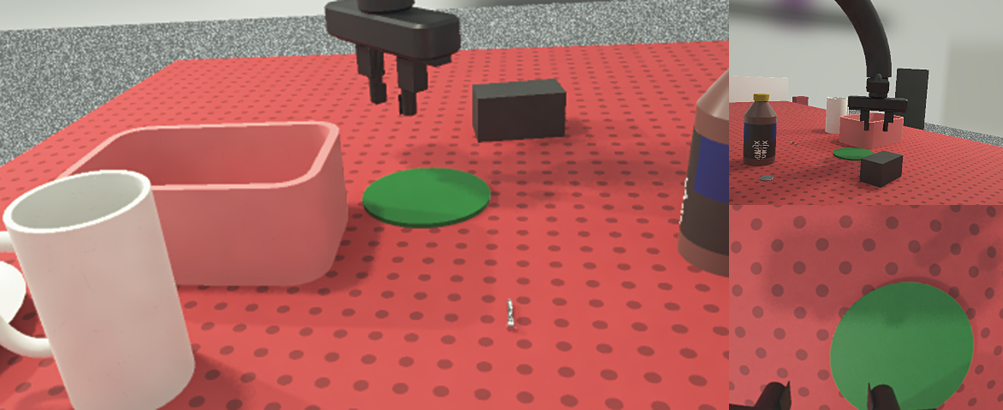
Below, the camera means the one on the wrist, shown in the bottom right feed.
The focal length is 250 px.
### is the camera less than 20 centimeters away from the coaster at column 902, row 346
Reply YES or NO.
YES

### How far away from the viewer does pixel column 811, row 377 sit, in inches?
6.7 inches

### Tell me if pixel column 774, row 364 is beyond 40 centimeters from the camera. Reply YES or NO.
NO

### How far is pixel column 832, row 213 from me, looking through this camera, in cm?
15.0 centimeters

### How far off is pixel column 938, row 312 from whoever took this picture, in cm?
16.2 centimeters

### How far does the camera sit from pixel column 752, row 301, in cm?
15.6 centimeters

